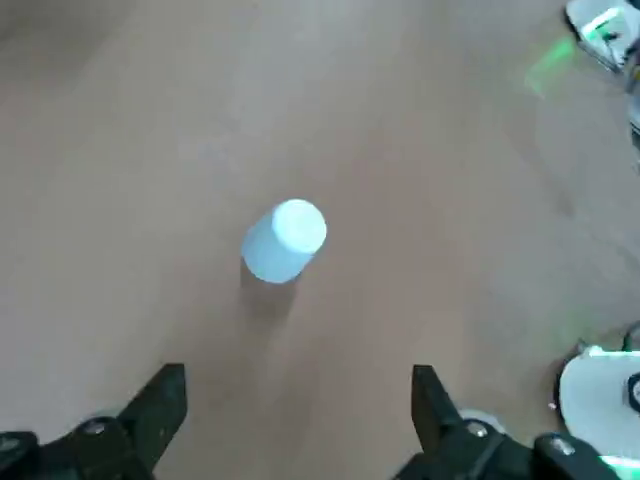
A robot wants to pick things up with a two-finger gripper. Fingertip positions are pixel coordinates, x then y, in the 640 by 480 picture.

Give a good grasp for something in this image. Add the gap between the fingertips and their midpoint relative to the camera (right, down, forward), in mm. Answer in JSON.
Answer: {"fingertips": [[256, 211], [315, 267]], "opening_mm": 84, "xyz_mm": [-37, -6, 401]}

